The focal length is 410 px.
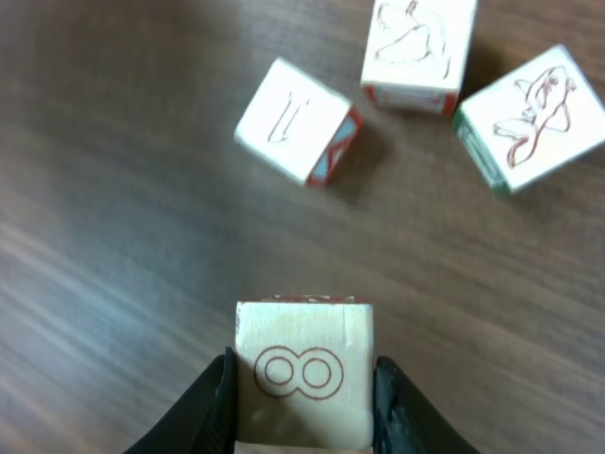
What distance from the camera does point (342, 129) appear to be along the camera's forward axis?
0.437ft

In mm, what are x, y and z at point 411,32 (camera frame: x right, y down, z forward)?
(32, -58, 120)

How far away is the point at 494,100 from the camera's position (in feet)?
0.378

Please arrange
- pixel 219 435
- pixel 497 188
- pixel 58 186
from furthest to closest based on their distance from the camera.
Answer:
1. pixel 58 186
2. pixel 497 188
3. pixel 219 435

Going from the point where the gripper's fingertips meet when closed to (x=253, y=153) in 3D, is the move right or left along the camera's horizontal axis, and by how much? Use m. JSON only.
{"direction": "left", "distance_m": 0.021}

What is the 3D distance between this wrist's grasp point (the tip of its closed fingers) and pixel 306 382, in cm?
1.0

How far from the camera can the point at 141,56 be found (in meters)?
0.180

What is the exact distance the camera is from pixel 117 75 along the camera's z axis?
18.4 centimetres

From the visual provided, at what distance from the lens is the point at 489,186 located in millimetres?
143

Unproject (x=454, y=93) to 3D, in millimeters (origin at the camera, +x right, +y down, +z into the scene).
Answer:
(45, -39, 120)

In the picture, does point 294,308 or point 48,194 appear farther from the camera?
point 48,194

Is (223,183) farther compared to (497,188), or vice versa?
(223,183)

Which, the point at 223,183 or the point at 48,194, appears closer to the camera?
the point at 223,183

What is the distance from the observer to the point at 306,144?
130 mm

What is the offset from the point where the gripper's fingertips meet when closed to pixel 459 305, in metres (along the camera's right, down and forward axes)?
(0.057, -0.006, 0.055)

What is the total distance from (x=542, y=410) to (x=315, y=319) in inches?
4.38

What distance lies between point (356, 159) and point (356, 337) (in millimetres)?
88

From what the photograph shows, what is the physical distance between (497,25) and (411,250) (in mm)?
85

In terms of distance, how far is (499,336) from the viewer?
146 millimetres

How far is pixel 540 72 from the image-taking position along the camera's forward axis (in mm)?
112

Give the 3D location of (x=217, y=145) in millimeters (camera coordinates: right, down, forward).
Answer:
(-36, -34, 172)

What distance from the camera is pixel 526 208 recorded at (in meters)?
0.142

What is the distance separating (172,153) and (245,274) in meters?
0.062

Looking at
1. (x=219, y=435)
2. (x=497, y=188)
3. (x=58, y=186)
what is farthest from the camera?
(x=58, y=186)

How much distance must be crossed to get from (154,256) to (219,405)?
0.122 meters

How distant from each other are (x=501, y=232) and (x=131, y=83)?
16.5cm

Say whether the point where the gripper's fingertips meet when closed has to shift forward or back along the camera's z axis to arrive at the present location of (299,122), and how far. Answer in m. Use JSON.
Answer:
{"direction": "forward", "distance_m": 0.036}
